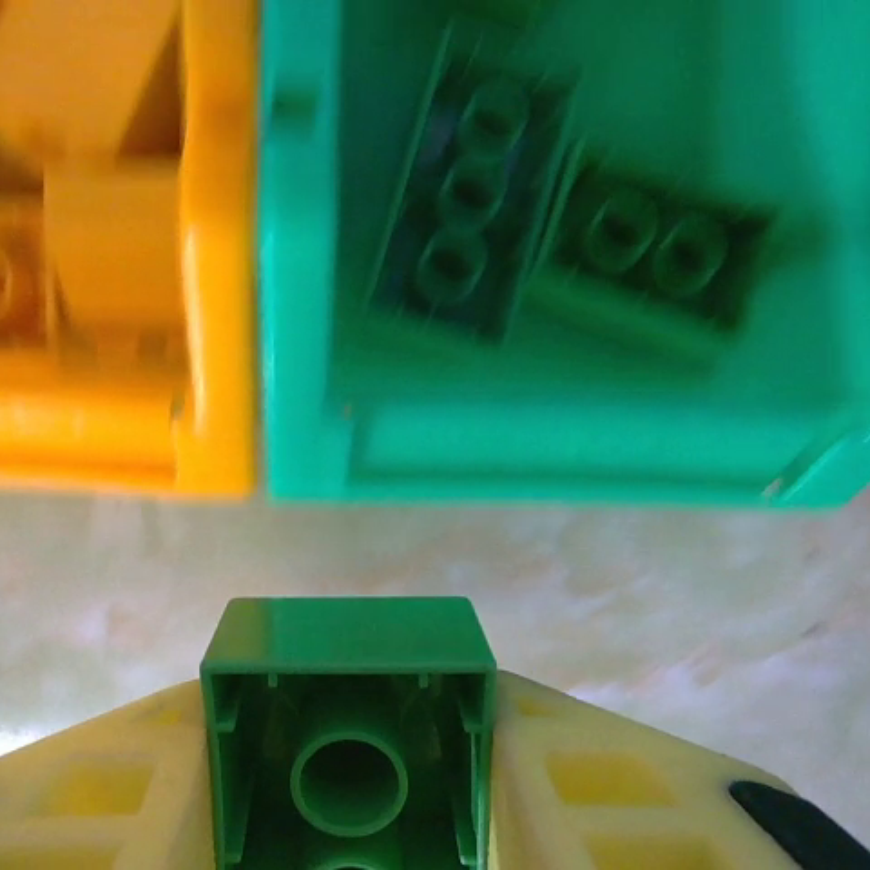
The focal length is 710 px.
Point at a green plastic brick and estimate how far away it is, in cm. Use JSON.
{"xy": [352, 705], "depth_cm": 8.3}
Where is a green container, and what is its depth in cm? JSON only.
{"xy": [586, 403], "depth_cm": 13.1}
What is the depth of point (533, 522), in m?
0.176
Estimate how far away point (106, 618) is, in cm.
17.3
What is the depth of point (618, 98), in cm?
15.5
